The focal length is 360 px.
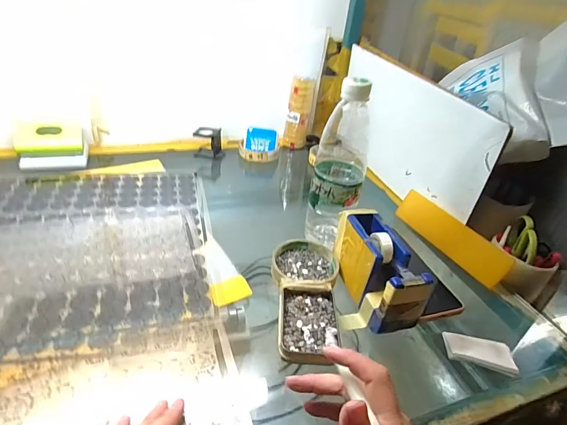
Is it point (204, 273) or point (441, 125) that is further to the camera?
point (441, 125)

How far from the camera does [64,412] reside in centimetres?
29.1

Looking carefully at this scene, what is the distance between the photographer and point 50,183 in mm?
570

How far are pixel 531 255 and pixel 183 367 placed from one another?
454mm

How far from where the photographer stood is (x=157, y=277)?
1.401 feet

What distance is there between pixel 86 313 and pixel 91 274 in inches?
2.39

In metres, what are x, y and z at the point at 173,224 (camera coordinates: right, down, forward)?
(-0.157, 0.018, 0.515)

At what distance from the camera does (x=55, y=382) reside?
31.0 cm

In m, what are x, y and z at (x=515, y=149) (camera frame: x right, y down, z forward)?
(0.321, -0.087, 0.497)

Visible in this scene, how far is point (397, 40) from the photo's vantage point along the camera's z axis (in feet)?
2.961

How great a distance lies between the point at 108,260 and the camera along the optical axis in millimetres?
441

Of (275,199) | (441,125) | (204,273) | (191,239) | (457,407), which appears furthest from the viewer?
(275,199)

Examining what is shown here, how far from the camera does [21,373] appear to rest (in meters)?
0.314

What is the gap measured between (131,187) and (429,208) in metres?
0.479

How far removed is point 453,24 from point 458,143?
351 millimetres

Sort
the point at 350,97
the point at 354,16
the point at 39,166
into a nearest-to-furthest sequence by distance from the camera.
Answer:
the point at 350,97 < the point at 39,166 < the point at 354,16

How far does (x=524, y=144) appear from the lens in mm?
489

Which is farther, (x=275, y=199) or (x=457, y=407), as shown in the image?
(x=275, y=199)

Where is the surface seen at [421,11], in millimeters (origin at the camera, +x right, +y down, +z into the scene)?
(309, -451, 809)

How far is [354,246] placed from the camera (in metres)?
0.419

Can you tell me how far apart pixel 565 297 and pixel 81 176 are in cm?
71.1

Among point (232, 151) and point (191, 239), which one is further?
point (232, 151)

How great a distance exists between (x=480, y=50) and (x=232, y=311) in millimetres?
626
